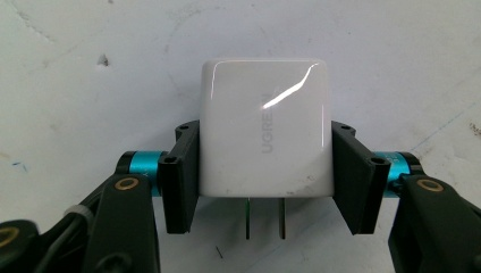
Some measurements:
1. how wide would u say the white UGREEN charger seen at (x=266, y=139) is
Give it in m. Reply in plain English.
For the white UGREEN charger seen at (x=266, y=139), the width is 0.040 metres.
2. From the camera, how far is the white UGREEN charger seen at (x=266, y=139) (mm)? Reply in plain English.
The distance between the lens and the white UGREEN charger seen at (x=266, y=139) is 73 millimetres.
